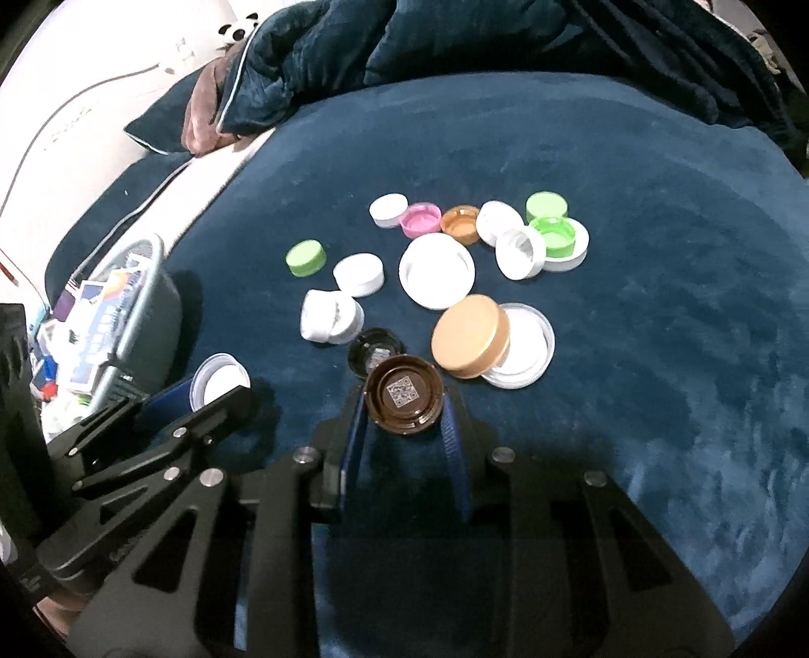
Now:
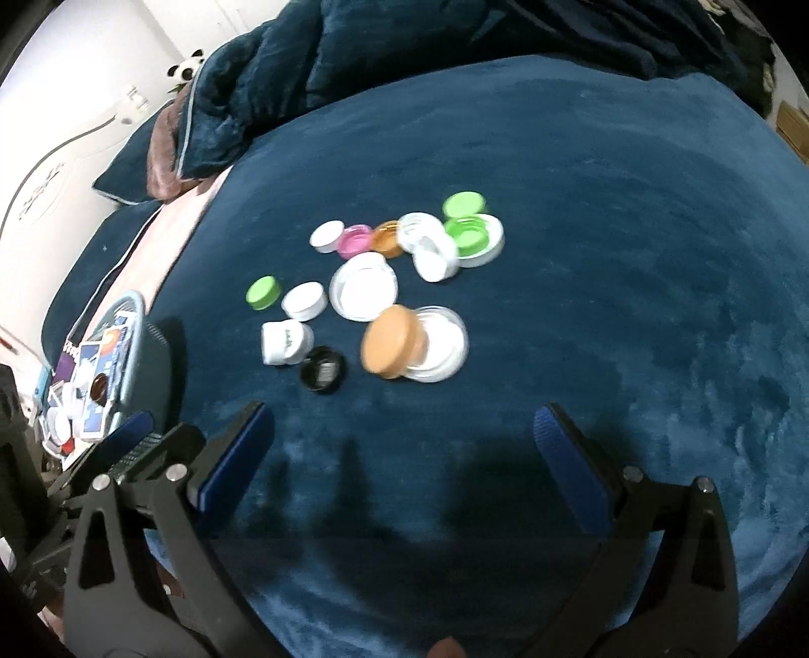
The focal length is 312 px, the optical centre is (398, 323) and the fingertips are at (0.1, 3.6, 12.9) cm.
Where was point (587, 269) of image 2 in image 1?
[663, 294]
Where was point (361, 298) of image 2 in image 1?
[431, 283]
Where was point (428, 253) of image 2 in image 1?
[511, 248]
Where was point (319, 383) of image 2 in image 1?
[369, 370]
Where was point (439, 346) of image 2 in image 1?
[521, 350]
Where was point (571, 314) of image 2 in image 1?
[649, 337]
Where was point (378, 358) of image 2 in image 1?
[458, 352]
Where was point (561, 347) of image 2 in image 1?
[639, 370]
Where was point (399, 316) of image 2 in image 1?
[489, 310]
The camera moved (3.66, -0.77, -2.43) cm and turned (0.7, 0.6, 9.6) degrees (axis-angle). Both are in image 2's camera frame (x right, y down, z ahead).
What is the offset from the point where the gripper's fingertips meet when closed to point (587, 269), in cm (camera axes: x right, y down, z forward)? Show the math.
In image 1: (663, 294)
Lens distortion: too large to triangulate
Estimated depth ~ 15.7 cm
Right of the camera ~ 11.1 cm
Down from the camera ~ -3.2 cm
From the fingertips = (right, down, depth) - fingertips = (11.1, -3.2, 15.7) - (0.1, 3.6, 12.9) = (11.0, -6.8, 2.8) cm
Would closing now pinch that exact spot? no
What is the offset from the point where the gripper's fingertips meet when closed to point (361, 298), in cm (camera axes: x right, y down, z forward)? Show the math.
In image 1: (431, 283)
Lens distortion: small
With the camera's turn undone = (431, 283) rotated by (-0.7, -0.6, -9.6) degrees = (421, 282)
Shift in x = 421 - 361 = 60 px
Pixels from centre = 421 - 398 = 23 px
Depth = (focal length * move right - pixels from centre * move ahead) / shift = (312 * 3.66 - 23 * (-2.43)) / 60 = (1141.92 - (-55.89)) / 60 = 1197.81 / 60 = 20.0 cm
Right of the camera = (x - centre x) * depth / focal length = (361 - 398) * 20.0 / 312 = -2.4 cm
Down from the camera = (y - centre y) * depth / focal length = (298 - 323) * 20.0 / 312 = -1.6 cm
From the fingertips = (right, down, depth) - fingertips = (-2.4, -1.6, 20.0) - (0.1, 3.6, 12.9) = (-2.5, -5.2, 7.1) cm
Would closing now pinch that exact spot? no
